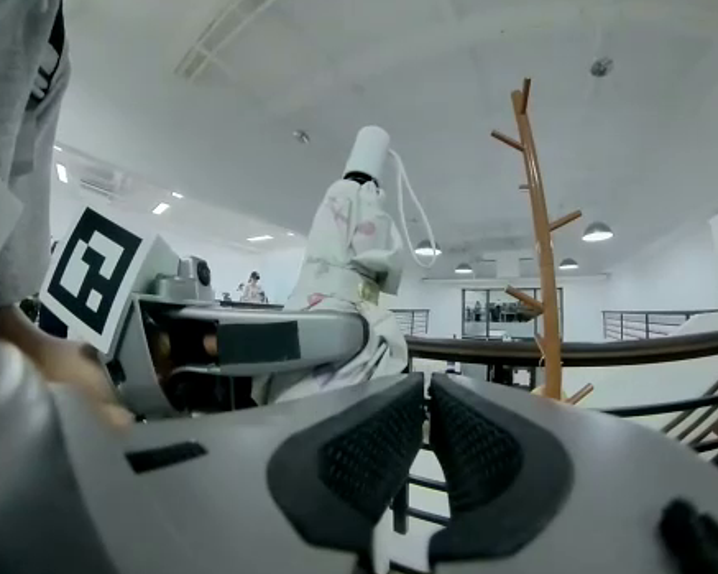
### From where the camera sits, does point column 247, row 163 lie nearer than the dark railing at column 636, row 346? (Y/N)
N

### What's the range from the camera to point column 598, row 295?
4.92 metres

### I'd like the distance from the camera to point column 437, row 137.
2.96 metres

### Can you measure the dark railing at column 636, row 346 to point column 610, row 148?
3.65 metres

